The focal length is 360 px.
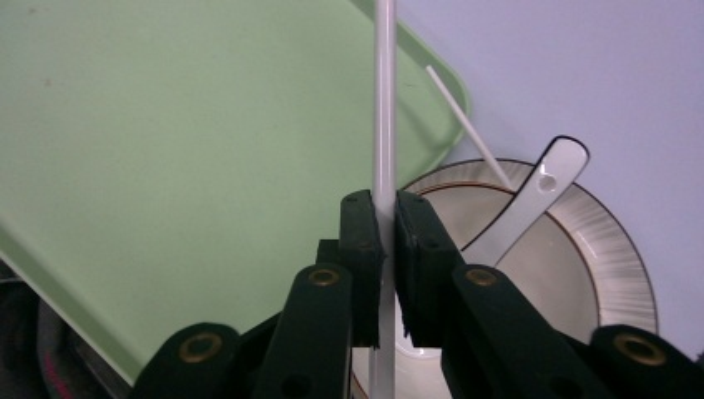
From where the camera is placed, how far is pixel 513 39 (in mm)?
240

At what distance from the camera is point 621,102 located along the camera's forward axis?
0.24 metres

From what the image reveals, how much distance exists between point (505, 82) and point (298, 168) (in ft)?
0.48

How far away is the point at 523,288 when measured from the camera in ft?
0.72

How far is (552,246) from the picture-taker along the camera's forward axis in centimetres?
21.9

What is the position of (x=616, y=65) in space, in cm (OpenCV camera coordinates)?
(17.9, -9.0, 24.0)

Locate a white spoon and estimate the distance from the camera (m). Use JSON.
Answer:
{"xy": [532, 203], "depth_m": 0.154}

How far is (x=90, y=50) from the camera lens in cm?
22.8

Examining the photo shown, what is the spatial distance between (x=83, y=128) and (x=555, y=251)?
0.988 ft

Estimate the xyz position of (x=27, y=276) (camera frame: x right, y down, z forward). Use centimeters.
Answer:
(-18.6, 4.4, 20.6)

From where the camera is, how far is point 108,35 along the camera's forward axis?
229 millimetres

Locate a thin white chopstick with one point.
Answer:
[384,100]

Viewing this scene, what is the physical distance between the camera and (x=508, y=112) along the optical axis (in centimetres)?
23.4

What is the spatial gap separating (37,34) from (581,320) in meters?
0.38

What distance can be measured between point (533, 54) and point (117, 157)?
27.7 centimetres

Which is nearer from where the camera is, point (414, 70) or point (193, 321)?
point (193, 321)

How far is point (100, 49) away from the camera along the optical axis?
0.23 m
